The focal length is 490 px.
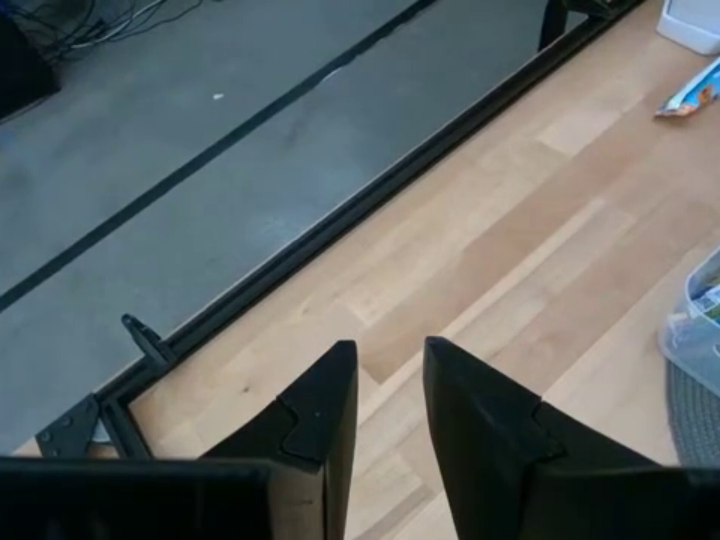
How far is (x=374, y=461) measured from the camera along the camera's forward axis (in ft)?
1.282

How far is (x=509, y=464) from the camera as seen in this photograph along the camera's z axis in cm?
6.4

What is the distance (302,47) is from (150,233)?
1121mm

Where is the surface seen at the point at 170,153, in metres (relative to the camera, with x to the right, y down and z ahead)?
(-0.795, -0.486, 1.985)

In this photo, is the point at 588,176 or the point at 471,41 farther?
the point at 471,41

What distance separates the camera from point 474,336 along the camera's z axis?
0.435 metres

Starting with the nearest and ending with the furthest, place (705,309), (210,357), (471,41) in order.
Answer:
1. (705,309)
2. (210,357)
3. (471,41)

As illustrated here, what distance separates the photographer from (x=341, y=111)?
1943mm

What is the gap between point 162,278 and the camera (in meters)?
1.642

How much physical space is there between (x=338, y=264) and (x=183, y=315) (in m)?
1.190

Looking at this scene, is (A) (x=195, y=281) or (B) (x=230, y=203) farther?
(B) (x=230, y=203)

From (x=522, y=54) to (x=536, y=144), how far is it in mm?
1651

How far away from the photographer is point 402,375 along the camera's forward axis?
0.426 metres

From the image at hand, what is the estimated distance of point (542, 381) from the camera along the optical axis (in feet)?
1.336

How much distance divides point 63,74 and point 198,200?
55.47 inches

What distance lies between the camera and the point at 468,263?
475mm

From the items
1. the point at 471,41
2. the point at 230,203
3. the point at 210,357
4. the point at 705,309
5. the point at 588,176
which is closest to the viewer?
the point at 705,309

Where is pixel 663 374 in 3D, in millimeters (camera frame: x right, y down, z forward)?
(240, 83, 397)

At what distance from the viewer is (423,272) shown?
0.477 meters

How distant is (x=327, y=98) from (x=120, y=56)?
1.274 m

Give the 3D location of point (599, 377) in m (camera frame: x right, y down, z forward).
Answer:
(0.193, 0.087, 0.403)

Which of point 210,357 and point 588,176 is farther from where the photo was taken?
point 588,176

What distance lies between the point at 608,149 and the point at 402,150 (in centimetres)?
129.6
